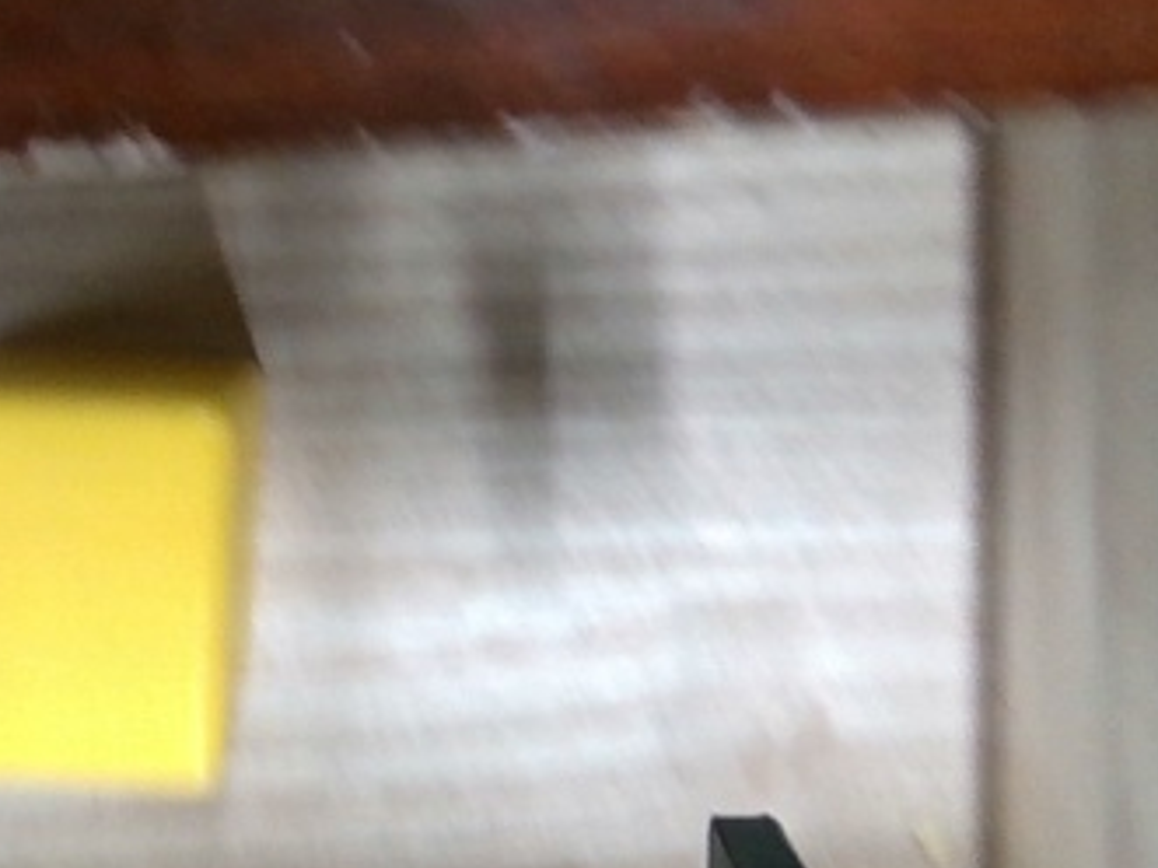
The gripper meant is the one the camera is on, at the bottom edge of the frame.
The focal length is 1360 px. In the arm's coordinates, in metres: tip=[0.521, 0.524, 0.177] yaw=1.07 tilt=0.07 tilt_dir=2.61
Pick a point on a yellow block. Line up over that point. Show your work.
Yellow block: at (40, 575)
Going straight down, the gripper lands at: (330, 699)
Error right in the picture ≈ -0.034 m
Error up in the picture ≈ 0.031 m
Picture right, in the arm's axes = (cos(yaw), sin(yaw)) = (cos(1.07), sin(1.07)) = (0.480, 0.877)
Picture up, in the arm's axes = (-sin(yaw), cos(yaw)) = (-0.877, 0.480)
Move = error right × picture right + error up × picture up = -0.034 × (0.480, 0.877) + 0.031 × (-0.877, 0.480) = (-0.044, -0.015) m
New position = tip + move = (0.521, 0.524) + (-0.044, -0.015) = (0.477, 0.509) m
Distance to move = √((-0.044)² + (-0.015)²) = 0.046 m
Lined up before moving (within 0.02 m)? 0.046 ≥ 0.02, so no
